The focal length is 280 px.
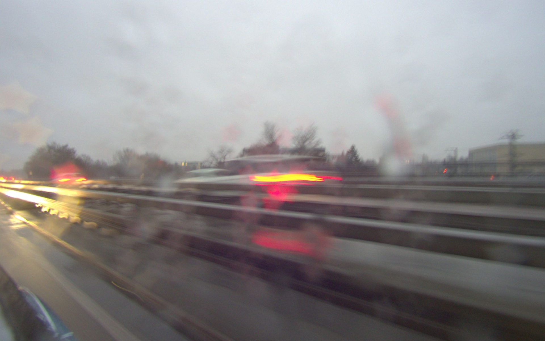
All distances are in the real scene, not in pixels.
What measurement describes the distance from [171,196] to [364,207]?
217 inches

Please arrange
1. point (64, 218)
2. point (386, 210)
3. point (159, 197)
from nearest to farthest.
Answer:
point (386, 210) → point (159, 197) → point (64, 218)

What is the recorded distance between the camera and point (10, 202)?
14.2 metres

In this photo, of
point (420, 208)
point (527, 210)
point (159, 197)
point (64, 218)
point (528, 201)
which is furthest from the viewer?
point (64, 218)

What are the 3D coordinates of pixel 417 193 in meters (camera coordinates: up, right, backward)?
(-0.28, 1.75, -3.32)

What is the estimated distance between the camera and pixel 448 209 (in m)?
3.43

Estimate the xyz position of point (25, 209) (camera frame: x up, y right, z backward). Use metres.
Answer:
(-1.59, -9.85, -11.51)

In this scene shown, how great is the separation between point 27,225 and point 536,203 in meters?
10.8

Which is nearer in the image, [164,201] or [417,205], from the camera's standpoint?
[417,205]

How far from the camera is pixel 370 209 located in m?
4.11

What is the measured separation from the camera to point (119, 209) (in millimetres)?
9190

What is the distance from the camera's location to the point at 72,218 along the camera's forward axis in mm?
8660

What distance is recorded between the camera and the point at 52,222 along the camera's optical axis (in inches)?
317

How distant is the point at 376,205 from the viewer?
405 centimetres

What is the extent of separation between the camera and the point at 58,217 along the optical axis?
8.75 metres

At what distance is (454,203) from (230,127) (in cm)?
262

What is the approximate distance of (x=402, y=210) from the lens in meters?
3.77

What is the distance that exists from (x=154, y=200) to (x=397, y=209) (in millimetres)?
6274

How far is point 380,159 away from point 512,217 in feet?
4.77

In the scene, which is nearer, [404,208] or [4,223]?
[404,208]

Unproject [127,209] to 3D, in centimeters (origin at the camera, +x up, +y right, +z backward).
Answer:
(-120, -433, -869)

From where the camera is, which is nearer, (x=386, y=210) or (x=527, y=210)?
(x=527, y=210)

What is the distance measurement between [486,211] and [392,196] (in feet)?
3.18
